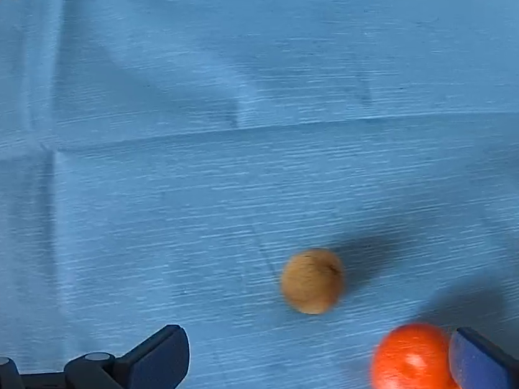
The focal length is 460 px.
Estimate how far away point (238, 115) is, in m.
0.211
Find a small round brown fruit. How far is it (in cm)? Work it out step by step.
Pixel: (312, 280)
Endpoints: (312, 248), (312, 314)
Apparent size = 314 − 248 = 66 px
Physical size ≈ 2.6 cm
Distance from the camera = focal length × physical size ÷ apparent size = 460 × 2.6 ÷ 66 = 18.1 cm
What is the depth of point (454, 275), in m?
0.213
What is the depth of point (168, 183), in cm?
19.4
